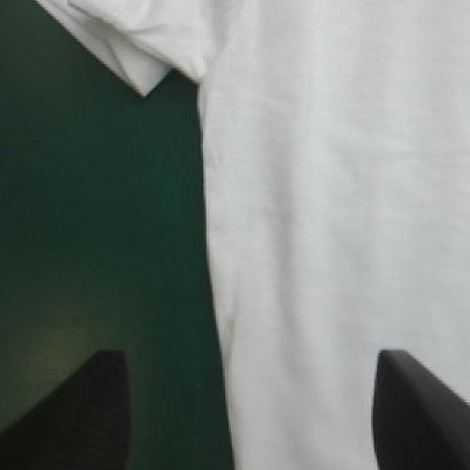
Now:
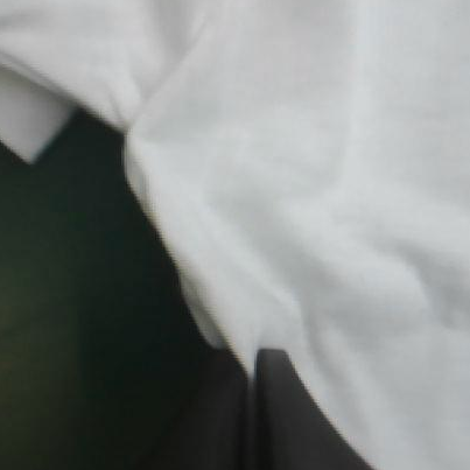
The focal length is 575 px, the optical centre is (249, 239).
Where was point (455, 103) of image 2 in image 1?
[396, 61]
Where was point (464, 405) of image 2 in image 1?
[395, 241]
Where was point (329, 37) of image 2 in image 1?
[319, 21]
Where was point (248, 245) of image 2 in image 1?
[265, 135]
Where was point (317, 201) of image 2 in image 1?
[307, 112]
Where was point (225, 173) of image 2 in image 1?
[254, 93]
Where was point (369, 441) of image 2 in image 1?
[332, 258]
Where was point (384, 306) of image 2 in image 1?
[345, 175]
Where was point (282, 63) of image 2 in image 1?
[291, 35]
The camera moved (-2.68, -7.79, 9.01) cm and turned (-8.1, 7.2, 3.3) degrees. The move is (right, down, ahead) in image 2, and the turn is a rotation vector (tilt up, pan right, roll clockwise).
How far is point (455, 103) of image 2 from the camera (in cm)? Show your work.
In image 1: (396, 61)
Lens distortion: small
With the camera's turn undone = (396, 61) rotated by (8.1, -7.2, -3.3) degrees = (314, -34)
Shift in x = 314 − 455 = -141 px
Pixels from centre = 314 − 249 = 65 px
Depth = (focal length × move right − pixels from centre × move ahead) / shift = (575 × (-2.68) − 65 × 9.01) / (-141) = (-1541 − 585.65) / (-141) = -2126.65 / (-141) = 15.1 cm
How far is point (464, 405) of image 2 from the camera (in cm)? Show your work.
In image 1: (395, 241)
Lens distortion: small
With the camera's turn undone = (395, 241) rotated by (8.1, -7.2, -3.3) degrees = (319, 154)
Shift in y = 154 − 405 = -251 px
Pixels from centre = 154 − 239 = -85 px
Depth = (focal length × move down − pixels from centre × move ahead) / shift = (575 × (-7.79) − (-85) × 9.01) / (-251) = (-4479.25 − (-765.85)) / (-251) = -3713.4 / (-251) = 14.8 cm
